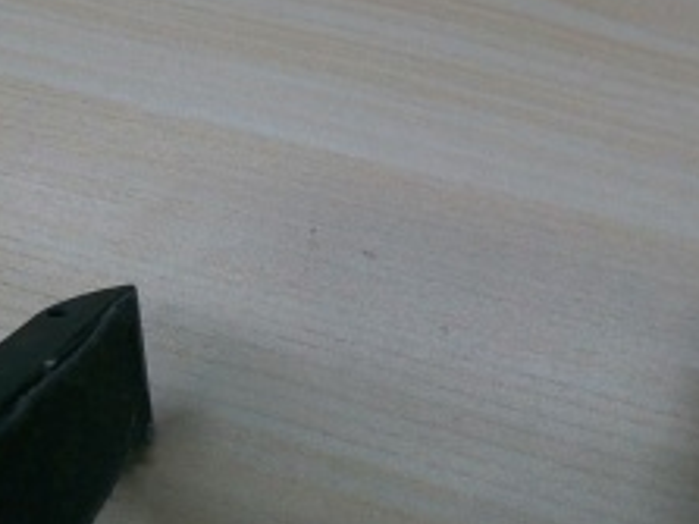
### For this image, determine the depth of the point at x=506, y=327.
roughly 11.0 centimeters

### From where this photo was taken, how far away is the point at x=518, y=262?
roughly 11.5 centimeters

### Tell me how far into the scene the point at x=393, y=227 sits, measured from the camera.
roughly 11.9 centimeters

### I'd like the distance from the camera to the point at x=625, y=155.
roughly 12.5 centimeters

### distance camera the point at x=230, y=86
roughly 13.6 centimeters

